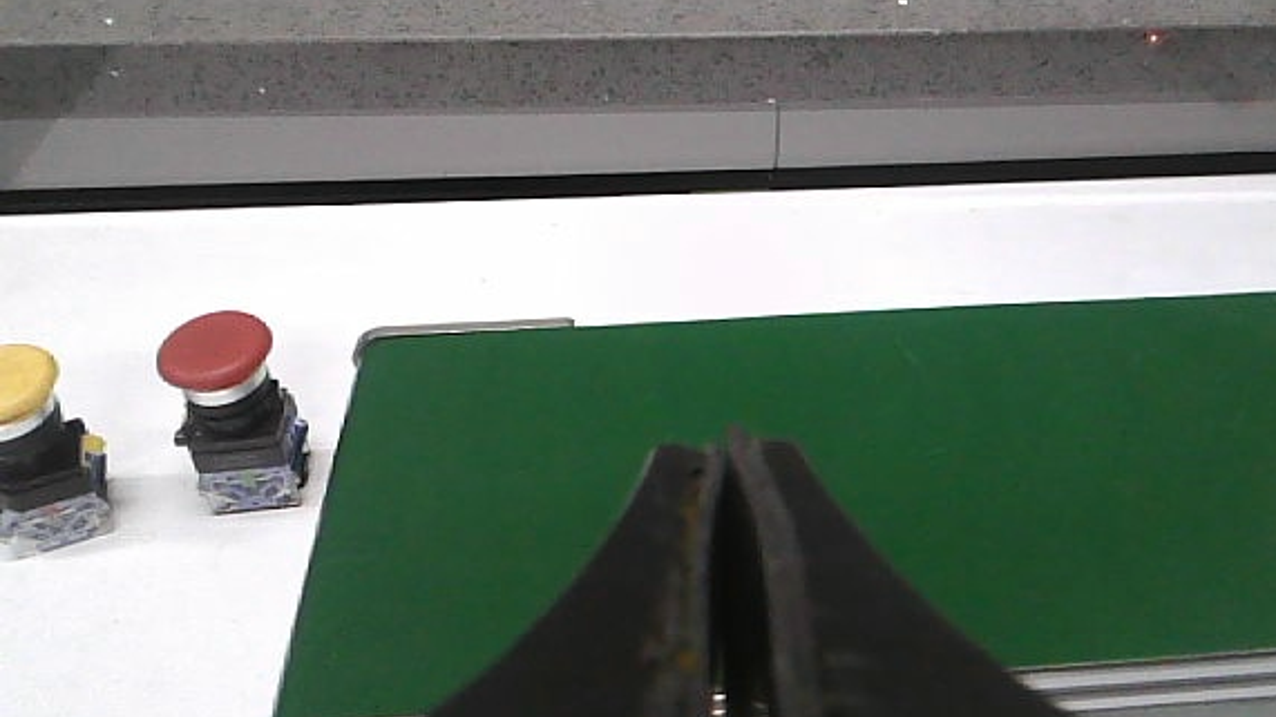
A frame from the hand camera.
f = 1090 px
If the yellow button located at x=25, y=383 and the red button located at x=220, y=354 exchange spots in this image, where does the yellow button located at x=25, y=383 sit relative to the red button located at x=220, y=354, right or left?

right

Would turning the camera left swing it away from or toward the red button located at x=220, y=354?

toward

